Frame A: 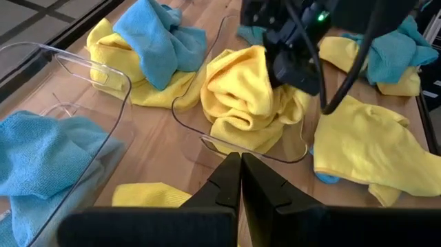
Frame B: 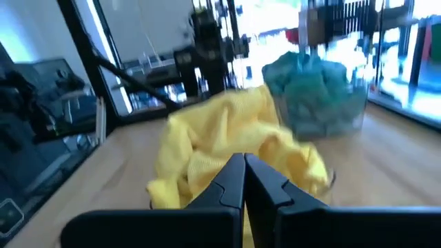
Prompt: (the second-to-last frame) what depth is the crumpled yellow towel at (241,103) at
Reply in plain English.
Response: Around 12.5 inches.

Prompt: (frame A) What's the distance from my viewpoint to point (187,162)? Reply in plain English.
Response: Close to 13.3 inches.

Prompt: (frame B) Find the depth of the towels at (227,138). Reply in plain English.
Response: 10.3 inches, roughly.

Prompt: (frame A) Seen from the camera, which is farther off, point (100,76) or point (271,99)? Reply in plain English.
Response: Point (100,76) is farther.

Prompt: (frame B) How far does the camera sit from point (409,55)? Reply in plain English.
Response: It's roughly 122.0 inches from the lens.

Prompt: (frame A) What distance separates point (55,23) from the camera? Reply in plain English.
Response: 69.0 inches.

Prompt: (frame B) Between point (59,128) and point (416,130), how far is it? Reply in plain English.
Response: Roughly 36.0 inches in a straight line.

